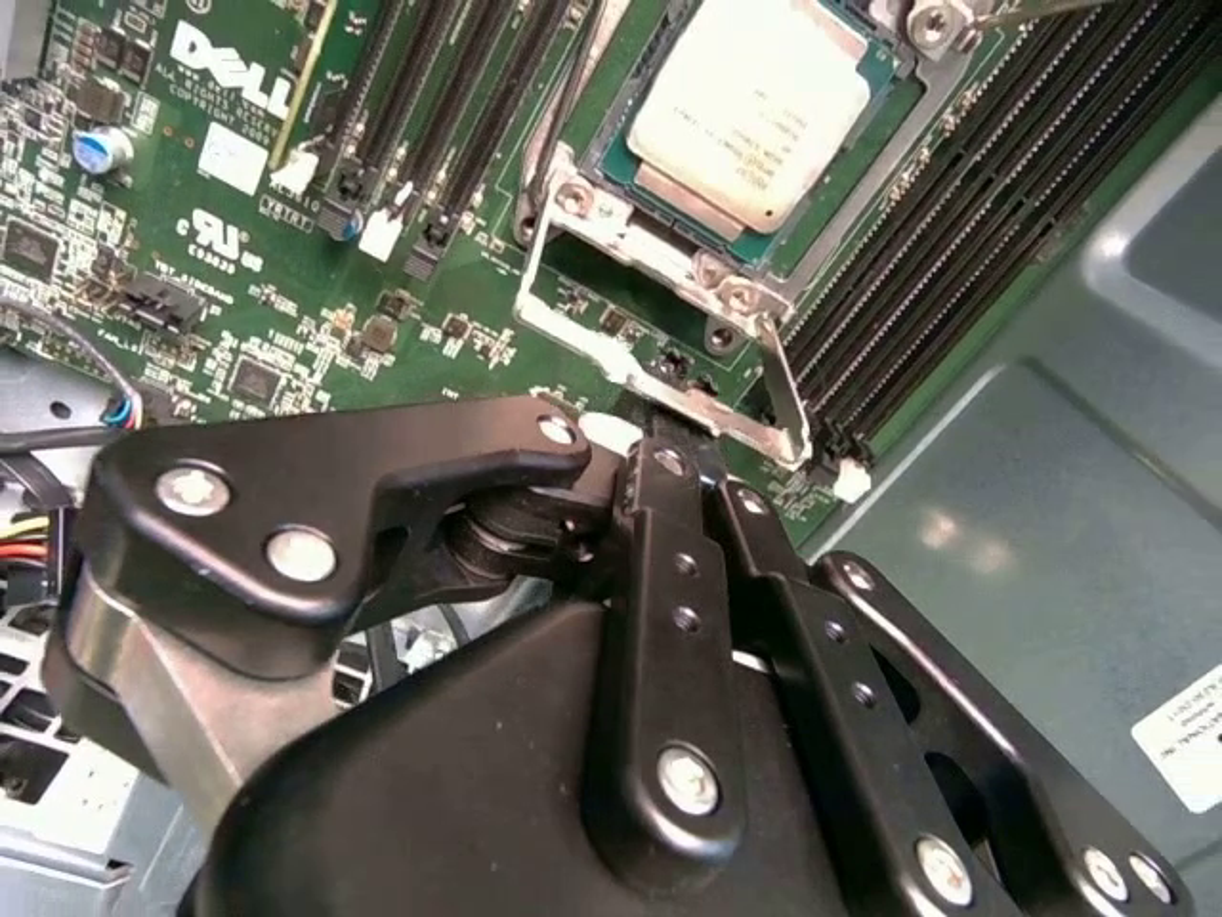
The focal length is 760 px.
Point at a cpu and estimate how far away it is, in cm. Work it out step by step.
Position in the image: (757, 94)
Edges: (672, 48), (837, 152)
Size in pixels = √((837 - 672)² + (152 - 48)²) = 195 px
True size ≈ 4.3 cm
Depth = focal length × true size / size in pixels = 760 × 4.3 / 195 = 16.8 cm
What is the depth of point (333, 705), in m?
0.069
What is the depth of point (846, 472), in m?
0.204
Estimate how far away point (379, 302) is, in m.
0.190
